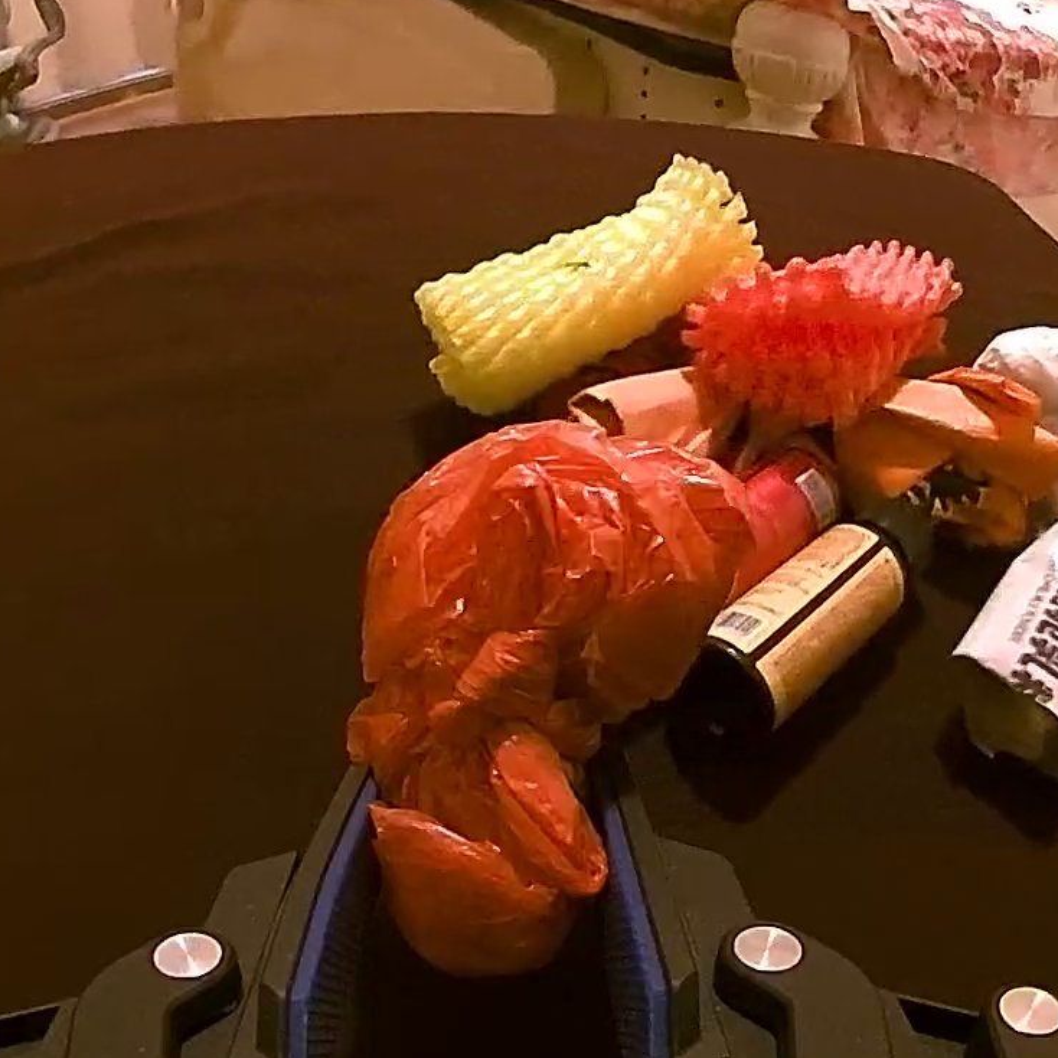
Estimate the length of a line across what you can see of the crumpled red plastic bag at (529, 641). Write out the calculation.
True span ~ 6.4 cm
Edge pixels: (386, 888), (647, 440)
Apparent span = sqrt((647 - 386)**2 + (888 - 440)**2) = 518 px
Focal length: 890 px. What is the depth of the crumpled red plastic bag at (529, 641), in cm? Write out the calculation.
Distance from the camera = focal length * true span / apparent span = 890 * 6.4 / 518 = 11.0 cm
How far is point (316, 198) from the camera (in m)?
0.332
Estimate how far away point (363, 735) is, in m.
0.109
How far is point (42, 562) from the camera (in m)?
0.191
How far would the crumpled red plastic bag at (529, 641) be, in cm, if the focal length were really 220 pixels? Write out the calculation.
Distance from the camera = focal length * true span / apparent span = 220 * 6.4 / 518 = 2.7 cm
